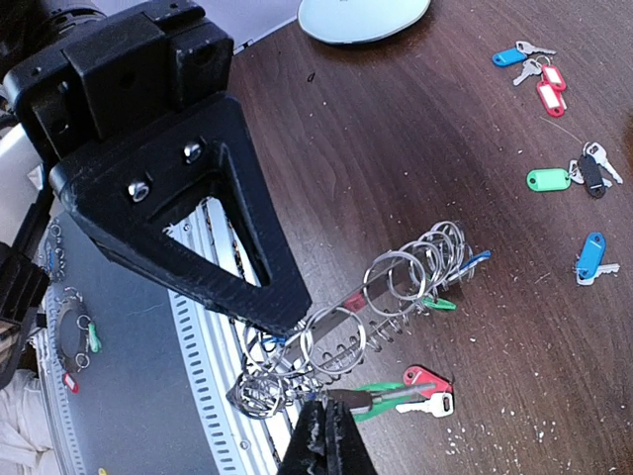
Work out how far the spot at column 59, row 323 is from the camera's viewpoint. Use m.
Around 0.48 m.

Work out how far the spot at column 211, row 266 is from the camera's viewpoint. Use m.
Around 0.10 m.

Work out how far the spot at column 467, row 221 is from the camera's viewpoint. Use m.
Around 0.30 m.

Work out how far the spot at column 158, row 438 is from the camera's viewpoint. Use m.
Around 0.35 m.

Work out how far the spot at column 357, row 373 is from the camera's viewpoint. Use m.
Around 0.30 m.

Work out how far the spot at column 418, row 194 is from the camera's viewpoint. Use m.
Around 0.33 m.

